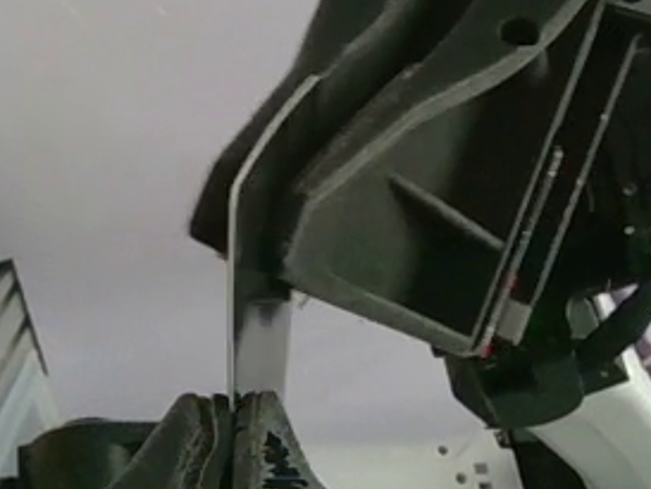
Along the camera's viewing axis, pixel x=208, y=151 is 750 mm out.
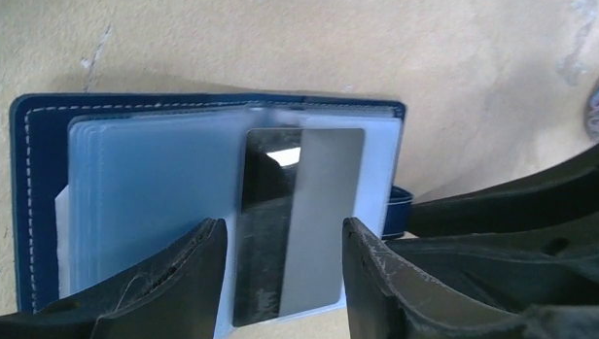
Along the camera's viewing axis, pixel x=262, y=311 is 177 mm out.
